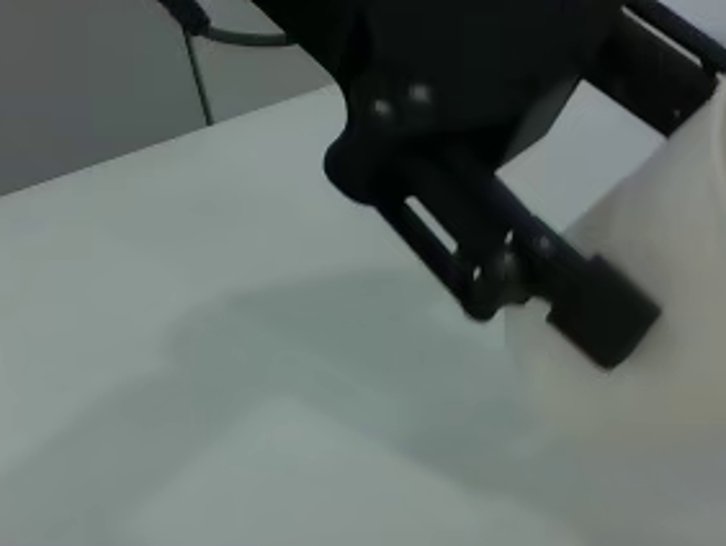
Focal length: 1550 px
From the camera's viewpoint, the closer of the point at <420, 24> and the point at <88, 444> is the point at <420, 24>.
The point at <204, 251> sits 68.5 cm from the camera.
Relative to the camera, the point at <70, 379> sits at a depth of 59.2 cm.
The point at <63, 374> is at a depth of 59.8 cm.
Between the point at <374, 367> and the point at <696, 19>, the lens is nearest to the point at <374, 367>.
From the point at <696, 19> to the point at <204, 251> it is 29.0 cm.
